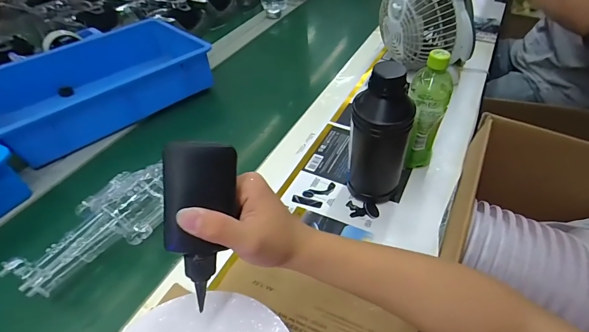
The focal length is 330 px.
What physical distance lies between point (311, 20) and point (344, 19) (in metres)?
0.256

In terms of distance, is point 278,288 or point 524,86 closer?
point 278,288

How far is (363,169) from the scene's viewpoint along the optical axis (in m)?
0.508

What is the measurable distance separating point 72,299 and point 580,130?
122.5 cm

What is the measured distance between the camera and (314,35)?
256.3cm

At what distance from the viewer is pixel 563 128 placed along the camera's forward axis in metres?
0.918

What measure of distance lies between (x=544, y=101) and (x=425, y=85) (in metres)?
0.767

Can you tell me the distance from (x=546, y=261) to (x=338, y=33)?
2.241m

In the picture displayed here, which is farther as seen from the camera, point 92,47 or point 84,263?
point 92,47

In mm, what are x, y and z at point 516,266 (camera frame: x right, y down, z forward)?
(334, 150, 455)

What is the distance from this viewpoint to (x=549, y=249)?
0.454 m

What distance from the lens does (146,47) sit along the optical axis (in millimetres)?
916

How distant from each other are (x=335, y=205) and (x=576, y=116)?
32.48 inches

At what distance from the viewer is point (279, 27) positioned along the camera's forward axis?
3.702 feet

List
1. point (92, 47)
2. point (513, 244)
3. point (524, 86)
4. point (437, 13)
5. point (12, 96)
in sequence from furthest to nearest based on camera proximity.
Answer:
point (524, 86), point (92, 47), point (12, 96), point (437, 13), point (513, 244)

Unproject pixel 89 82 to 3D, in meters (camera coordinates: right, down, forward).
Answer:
(-0.487, -0.198, 0.880)

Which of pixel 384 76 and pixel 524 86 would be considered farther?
pixel 524 86

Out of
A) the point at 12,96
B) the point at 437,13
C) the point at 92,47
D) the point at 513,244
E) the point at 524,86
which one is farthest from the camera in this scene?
the point at 524,86

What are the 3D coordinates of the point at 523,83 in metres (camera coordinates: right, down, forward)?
(0.717, -0.258, 0.977)

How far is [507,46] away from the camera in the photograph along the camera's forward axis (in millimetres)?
1177

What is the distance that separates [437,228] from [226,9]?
3.097ft

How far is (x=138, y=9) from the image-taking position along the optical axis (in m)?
1.003

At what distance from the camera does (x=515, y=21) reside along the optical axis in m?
1.279
